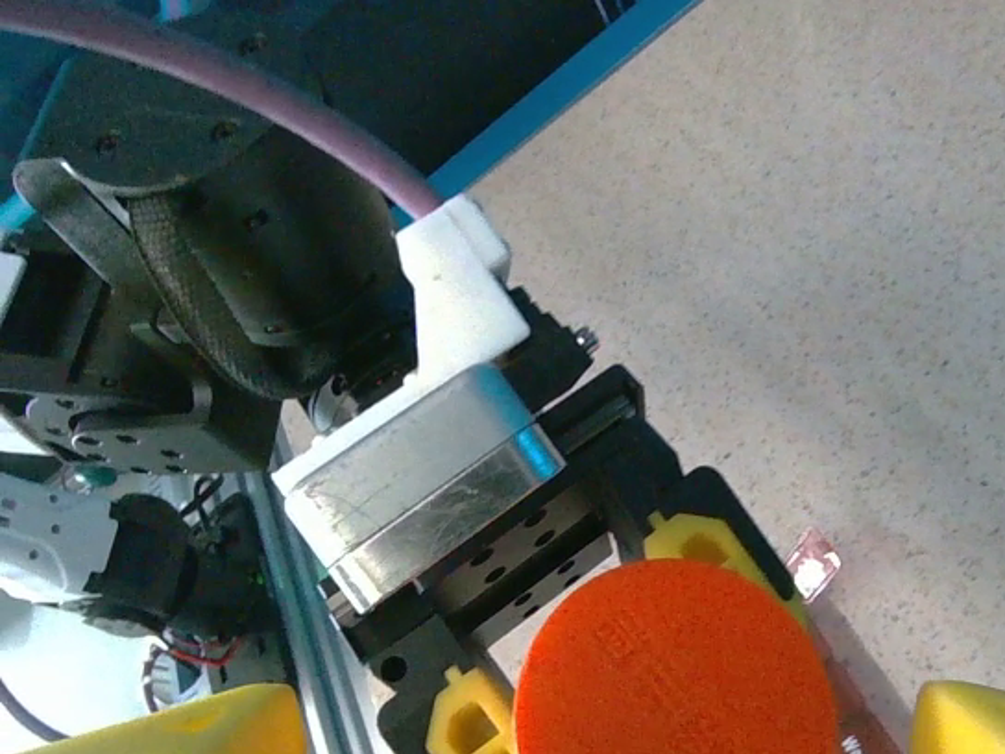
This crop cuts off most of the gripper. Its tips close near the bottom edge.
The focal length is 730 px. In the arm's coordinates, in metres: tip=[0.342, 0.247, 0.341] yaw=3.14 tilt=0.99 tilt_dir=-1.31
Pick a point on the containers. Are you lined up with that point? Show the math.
Containers: at (854, 741)
Spot straight below the gripper: (649, 734)
Gap right in the image ≈ 0.009 m
Gap up in the image ≈ 0.023 m
Image right, in the arm's axes = (cos(yaw), sin(yaw)) = (cos(3.14), sin(3.14)) = (-1.000, 0.002)
Image up, in the arm's axes = (-sin(yaw), cos(yaw)) = (-0.002, -1.000)
Move = gap right × image right + gap up × image up = 0.009 × (-1.000, 0.002) + 0.023 × (-0.002, -1.000) = (-0.009, -0.023) m
New position = tip + move = (0.342, 0.247) + (-0.009, -0.023) = (0.333, 0.224) m
Distance to move = √((-0.009)² + (-0.023)²) = 0.025 m
Lined up (within 0.02 m)? 0.025 ≥ 0.02, so no
